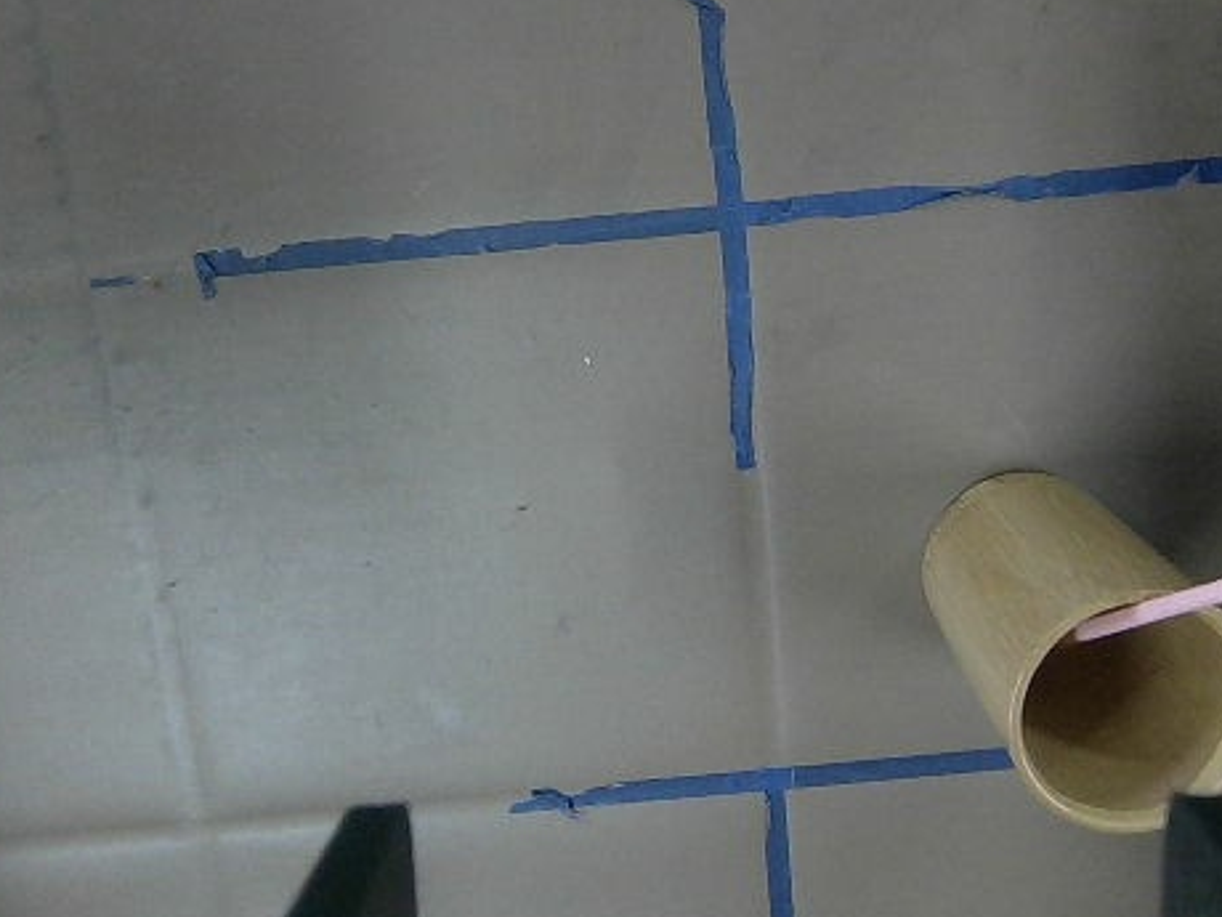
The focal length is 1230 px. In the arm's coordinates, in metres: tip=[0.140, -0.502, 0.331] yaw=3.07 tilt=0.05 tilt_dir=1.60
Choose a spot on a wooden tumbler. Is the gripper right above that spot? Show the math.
Wooden tumbler: pixel (1138, 716)
Spot straight below the gripper: (719, 411)
Gap right in the image ≈ 0.145 m
Gap up in the image ≈ -0.102 m
Image right, in the arm's axes = (cos(yaw), sin(yaw)) = (cos(3.07), sin(3.07)) = (-0.997, 0.072)
Image up, in the arm's axes = (-sin(yaw), cos(yaw)) = (-0.072, -0.997)
Move = gap right × image right + gap up × image up = 0.145 × (-0.997, 0.072) + (-0.102) × (-0.072, -0.997) = (-0.137, 0.112) m
New position = tip + move = (0.140, -0.502) + (-0.137, 0.112) = (0.003, -0.390) m
Length of the move = √((-0.137)² + 0.112²) = 0.177 m
Lined up (within 0.02 m)? 0.177 ≥ 0.02, so no
